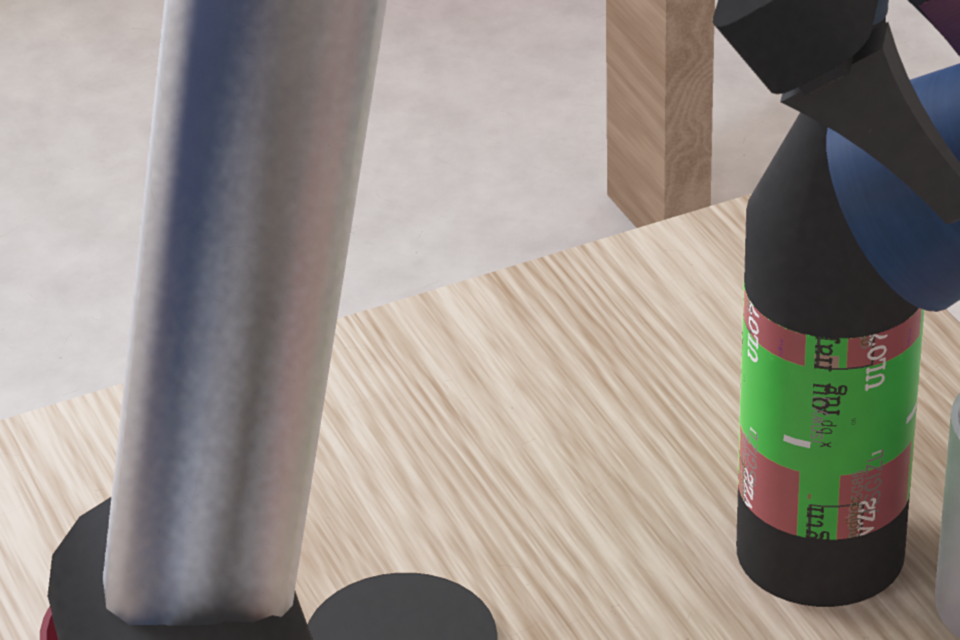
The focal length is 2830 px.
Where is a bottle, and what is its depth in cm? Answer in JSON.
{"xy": [821, 391], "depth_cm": 117.8}
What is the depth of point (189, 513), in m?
0.913
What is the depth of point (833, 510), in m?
1.216
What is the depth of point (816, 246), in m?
1.138
